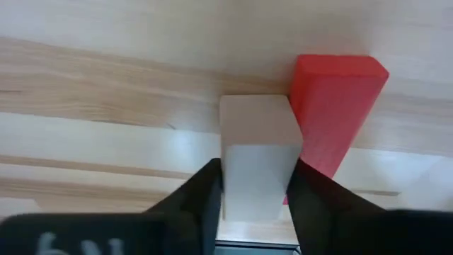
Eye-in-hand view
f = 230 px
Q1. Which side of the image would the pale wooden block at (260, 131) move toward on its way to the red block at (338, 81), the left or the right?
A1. right

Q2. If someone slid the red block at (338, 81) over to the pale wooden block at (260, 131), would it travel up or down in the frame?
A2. down

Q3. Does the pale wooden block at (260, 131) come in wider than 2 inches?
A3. no

